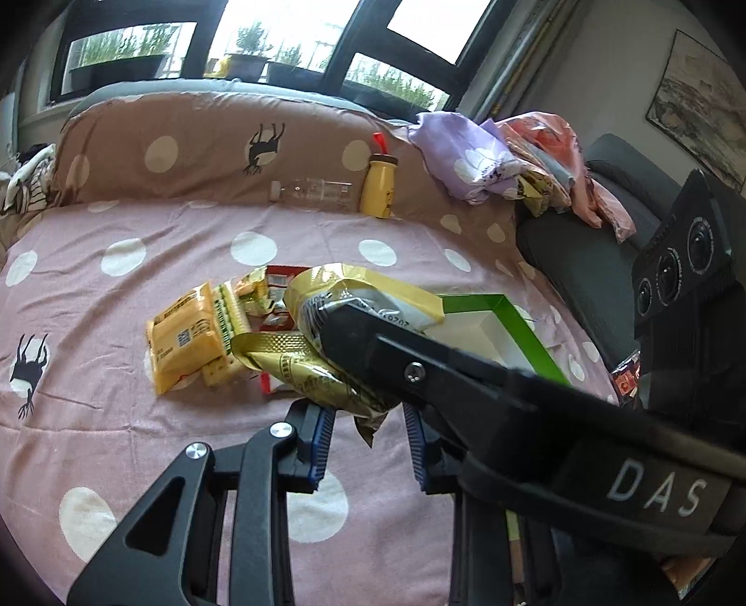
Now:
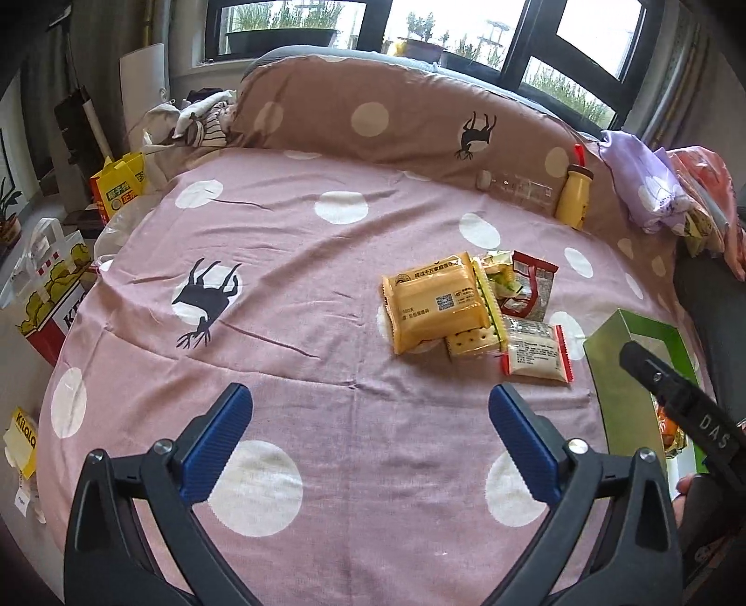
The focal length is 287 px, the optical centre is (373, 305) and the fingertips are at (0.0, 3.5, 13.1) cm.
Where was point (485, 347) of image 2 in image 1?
[235, 372]
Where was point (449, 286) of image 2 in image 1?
[186, 322]
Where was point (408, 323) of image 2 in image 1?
[160, 363]
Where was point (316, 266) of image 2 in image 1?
[97, 324]
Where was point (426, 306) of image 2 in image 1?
[171, 345]
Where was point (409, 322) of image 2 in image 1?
[161, 363]
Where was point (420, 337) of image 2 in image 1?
[178, 373]
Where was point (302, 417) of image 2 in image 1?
[101, 462]
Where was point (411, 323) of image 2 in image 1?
[162, 363]
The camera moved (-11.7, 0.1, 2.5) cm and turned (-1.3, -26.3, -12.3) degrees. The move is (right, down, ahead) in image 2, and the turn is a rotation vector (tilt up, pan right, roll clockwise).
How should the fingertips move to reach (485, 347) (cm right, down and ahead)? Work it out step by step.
Same point in image 1: (235, 372)
Lens distortion: too large to triangulate
Depth: about 23.7 cm
Right of the camera: about 9.8 cm
Down from the camera: about 3.8 cm
From the fingertips = (right, down, depth) - fingertips = (9.8, 3.8, 23.7) - (0.0, 3.5, 13.1) = (9.8, 0.3, 10.6) cm
Between the fingers? no
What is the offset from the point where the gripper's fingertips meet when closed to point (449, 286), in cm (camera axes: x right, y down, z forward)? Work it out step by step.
Same point in image 1: (186, 322)
Lens distortion: too large to triangulate
Depth: about 24.0 cm
Right of the camera = (x - centre x) * depth / focal length = (449 - 373) * 24.0 / 287 = 6.4 cm
Down from the camera = (y - centre y) * depth / focal length = (286 - 305) * 24.0 / 287 = -1.6 cm
From the fingertips = (right, down, depth) - fingertips = (6.4, -1.6, 24.0) - (0.0, 3.5, 13.1) = (6.4, -5.1, 10.9) cm
Between the fingers? no
